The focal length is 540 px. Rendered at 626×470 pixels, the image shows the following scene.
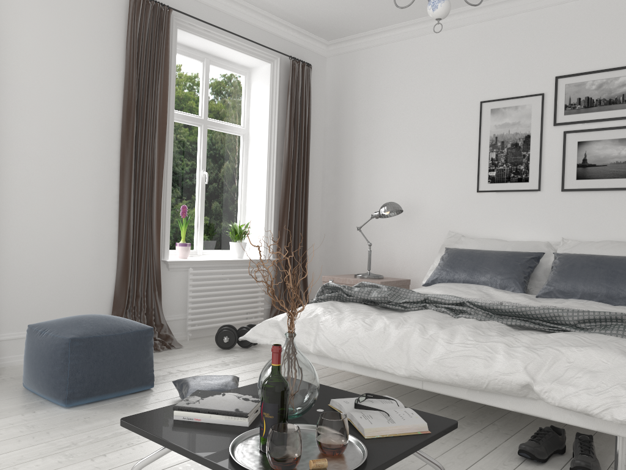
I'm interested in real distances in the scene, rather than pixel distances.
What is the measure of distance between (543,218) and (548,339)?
234cm

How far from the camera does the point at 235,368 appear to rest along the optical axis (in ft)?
12.2

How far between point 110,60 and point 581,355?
12.0 ft

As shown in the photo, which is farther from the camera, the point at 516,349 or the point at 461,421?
the point at 461,421

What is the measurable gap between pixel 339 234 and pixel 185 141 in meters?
1.88

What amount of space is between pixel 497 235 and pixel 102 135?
3330 mm

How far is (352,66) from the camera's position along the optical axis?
577 centimetres

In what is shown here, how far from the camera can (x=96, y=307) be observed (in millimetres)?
4022

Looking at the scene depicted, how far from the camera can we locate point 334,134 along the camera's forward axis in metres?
5.90

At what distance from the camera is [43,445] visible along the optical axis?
7.55 ft

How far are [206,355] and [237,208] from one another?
189 cm

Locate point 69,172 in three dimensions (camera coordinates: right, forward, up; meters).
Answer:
(-1.72, 3.83, 0.44)

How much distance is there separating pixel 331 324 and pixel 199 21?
121 inches

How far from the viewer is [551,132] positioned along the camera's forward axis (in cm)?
446

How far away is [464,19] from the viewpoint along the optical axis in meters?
4.94

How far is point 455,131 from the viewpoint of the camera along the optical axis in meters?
4.99

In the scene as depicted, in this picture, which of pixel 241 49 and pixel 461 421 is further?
pixel 241 49

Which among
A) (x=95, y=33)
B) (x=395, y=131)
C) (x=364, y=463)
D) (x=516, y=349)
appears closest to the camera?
(x=364, y=463)

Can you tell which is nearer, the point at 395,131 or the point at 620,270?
the point at 620,270

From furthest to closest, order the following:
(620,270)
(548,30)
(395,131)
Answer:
(395,131), (548,30), (620,270)

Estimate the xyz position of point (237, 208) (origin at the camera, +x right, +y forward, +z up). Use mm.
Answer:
(-771, 5534, 271)

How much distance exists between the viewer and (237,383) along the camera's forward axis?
10.1 ft

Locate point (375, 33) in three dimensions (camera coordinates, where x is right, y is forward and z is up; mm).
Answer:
(637, 5515, 2049)
